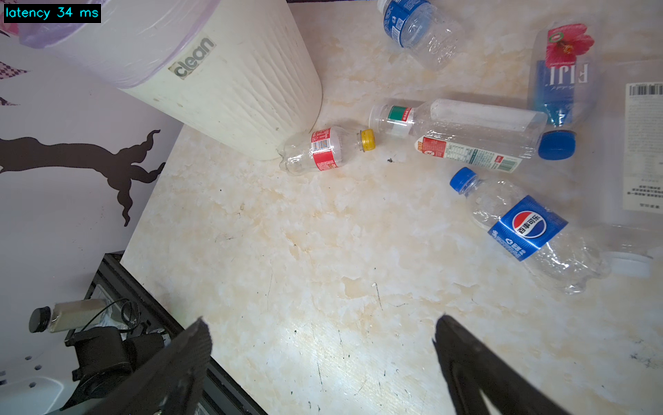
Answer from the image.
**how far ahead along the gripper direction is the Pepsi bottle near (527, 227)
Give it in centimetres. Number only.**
14

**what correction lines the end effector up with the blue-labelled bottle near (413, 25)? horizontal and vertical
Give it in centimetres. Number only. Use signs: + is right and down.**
[15, -15]

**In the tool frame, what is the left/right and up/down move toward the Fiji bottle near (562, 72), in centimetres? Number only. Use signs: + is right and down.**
[28, -9]

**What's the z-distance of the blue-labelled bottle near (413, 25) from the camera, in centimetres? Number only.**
36

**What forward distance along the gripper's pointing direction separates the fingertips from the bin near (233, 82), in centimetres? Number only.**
25

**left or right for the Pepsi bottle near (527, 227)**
right

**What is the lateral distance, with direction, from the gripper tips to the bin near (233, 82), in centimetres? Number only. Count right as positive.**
-10

